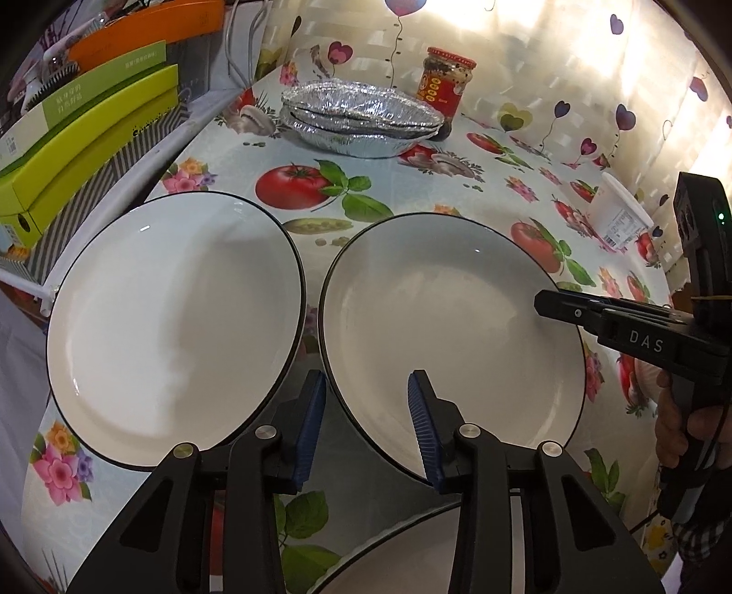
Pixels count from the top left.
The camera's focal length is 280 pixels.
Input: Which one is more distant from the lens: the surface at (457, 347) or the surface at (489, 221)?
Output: The surface at (489, 221) is more distant.
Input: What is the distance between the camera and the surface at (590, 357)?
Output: Looks like 18.9 cm.
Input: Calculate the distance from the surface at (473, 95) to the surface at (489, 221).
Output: It comes to 34.9 cm.
